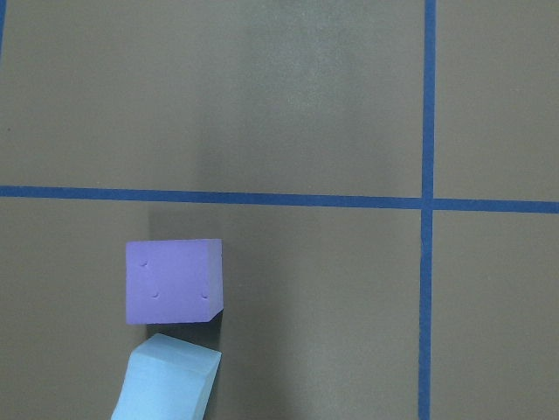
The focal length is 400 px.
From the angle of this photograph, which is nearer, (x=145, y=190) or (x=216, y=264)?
(x=216, y=264)

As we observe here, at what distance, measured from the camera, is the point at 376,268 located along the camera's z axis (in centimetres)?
35.5

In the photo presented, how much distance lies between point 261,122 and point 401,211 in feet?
0.487

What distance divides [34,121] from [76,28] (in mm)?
96

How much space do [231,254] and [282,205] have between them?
0.063m

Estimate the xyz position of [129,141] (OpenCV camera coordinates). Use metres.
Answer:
(-0.138, -0.062, 0.370)

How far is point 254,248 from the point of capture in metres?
0.360

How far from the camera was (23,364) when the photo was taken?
1.174ft

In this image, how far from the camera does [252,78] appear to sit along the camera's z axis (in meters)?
0.370

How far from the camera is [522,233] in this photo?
13.91 inches

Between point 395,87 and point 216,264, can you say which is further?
point 395,87

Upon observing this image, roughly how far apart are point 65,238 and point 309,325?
234 millimetres

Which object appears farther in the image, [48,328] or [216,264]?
[48,328]

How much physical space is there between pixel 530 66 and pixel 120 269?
41.4 cm

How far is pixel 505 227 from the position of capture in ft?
1.162

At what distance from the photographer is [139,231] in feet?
1.193

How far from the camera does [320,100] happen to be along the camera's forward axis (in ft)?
1.204

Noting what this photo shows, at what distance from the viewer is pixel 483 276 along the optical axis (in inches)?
13.85

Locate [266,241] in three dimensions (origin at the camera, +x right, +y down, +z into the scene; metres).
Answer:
(-0.011, 0.030, 0.360)

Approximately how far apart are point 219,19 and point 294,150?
14.2 cm

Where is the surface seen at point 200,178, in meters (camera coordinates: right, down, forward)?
(-0.072, -0.027, 0.365)
